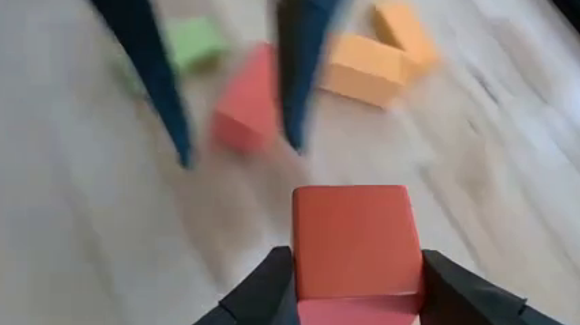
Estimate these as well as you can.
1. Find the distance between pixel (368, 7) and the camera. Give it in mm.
Its depth is about 356 mm.
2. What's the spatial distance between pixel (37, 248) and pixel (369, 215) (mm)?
Around 188 mm.
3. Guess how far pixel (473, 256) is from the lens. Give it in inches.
10.8 in or so.
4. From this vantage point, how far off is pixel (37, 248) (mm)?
Its depth is about 223 mm.
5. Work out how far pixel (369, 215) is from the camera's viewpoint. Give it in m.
The camera is 0.105 m from pixel (369, 215).
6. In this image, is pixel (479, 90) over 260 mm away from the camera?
Yep.
